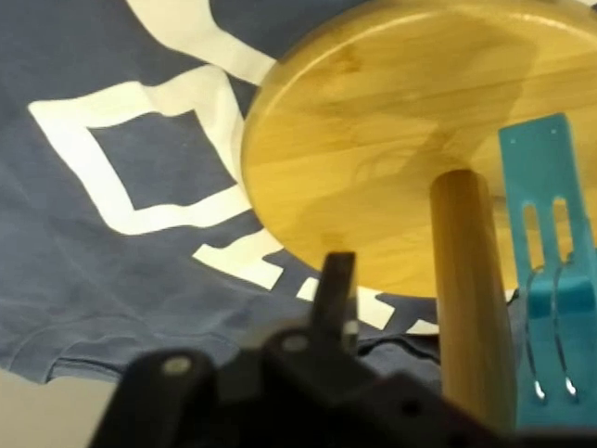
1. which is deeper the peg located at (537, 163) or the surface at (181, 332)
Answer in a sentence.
Looking at the peg located at (537, 163) and the surface at (181, 332), the one further back is the surface at (181, 332).
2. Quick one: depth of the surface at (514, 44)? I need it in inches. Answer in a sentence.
Along the camera's viewing axis, the surface at (514, 44) is 7.9 inches out.
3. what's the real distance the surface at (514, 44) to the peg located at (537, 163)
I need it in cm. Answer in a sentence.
The surface at (514, 44) and the peg located at (537, 163) sit about 3.8 centimetres from each other.
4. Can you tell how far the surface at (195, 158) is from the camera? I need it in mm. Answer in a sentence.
In this image, the depth of the surface at (195, 158) is roughly 273 millimetres.
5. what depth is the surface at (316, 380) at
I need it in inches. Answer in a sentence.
The z-distance from the camera to the surface at (316, 380) is 4.2 inches.
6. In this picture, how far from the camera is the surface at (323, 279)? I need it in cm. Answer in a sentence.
Seen from the camera, the surface at (323, 279) lies at a depth of 14.2 centimetres.
